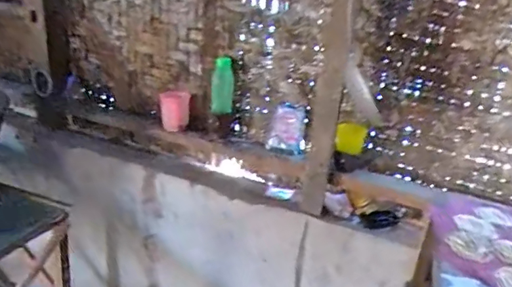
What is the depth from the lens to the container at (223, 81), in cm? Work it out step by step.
Edges: (223, 55), (221, 114)
Physical span parallel to the image plane: about 17.6 cm
Span in the image = sqrt((223 - 221)^2 + (114 - 55)^2) = 59 px
Focal length: about 470 px
Distance = focal length * physical span / span in the image = 470 * 17.6 / 59 = 140.2 cm
